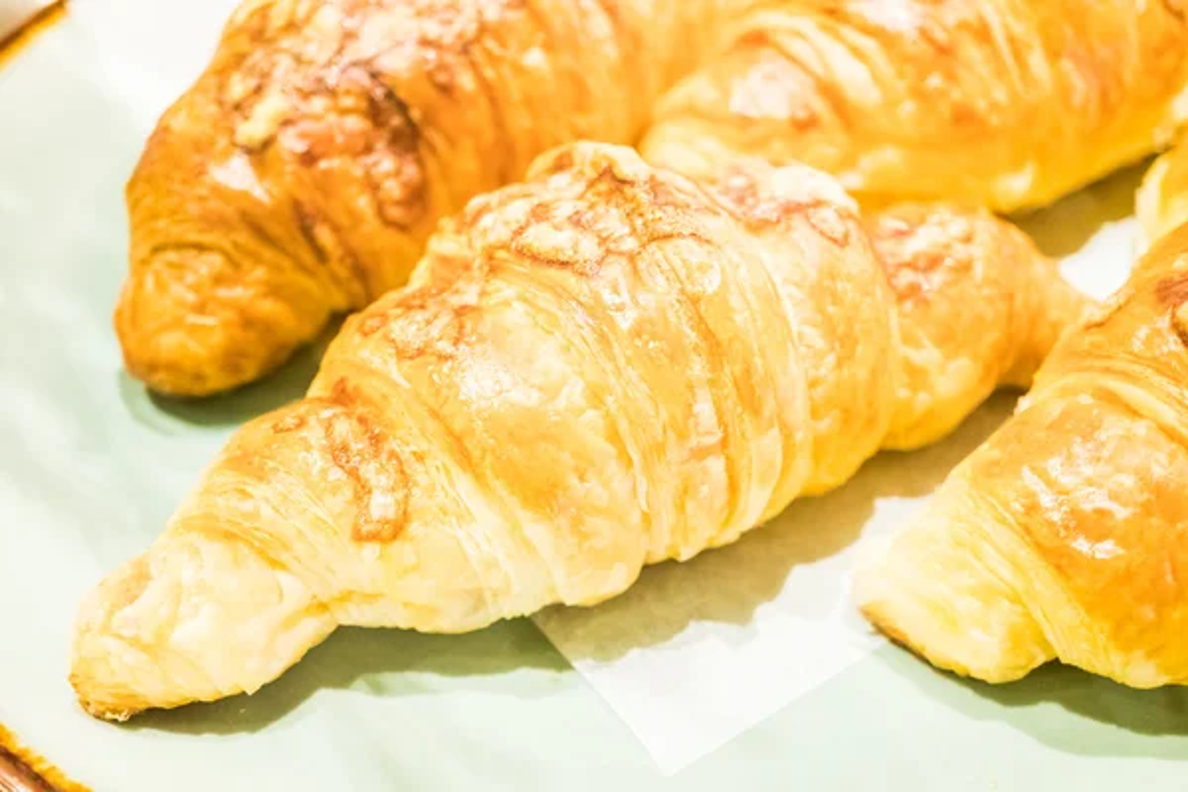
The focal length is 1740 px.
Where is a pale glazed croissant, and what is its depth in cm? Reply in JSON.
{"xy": [571, 414], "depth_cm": 21.8}
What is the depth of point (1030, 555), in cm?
21.6
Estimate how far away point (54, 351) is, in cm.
26.5
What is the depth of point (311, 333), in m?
0.27
